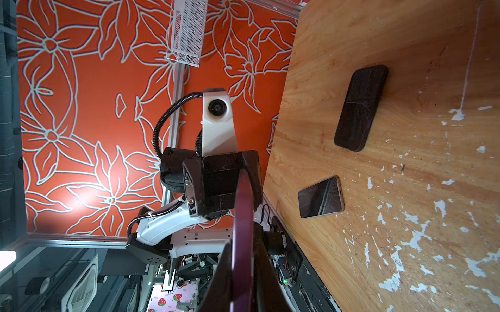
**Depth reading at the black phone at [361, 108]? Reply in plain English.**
It's roughly 340 millimeters from the lens.

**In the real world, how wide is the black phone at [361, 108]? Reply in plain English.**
Maybe 70 millimeters.

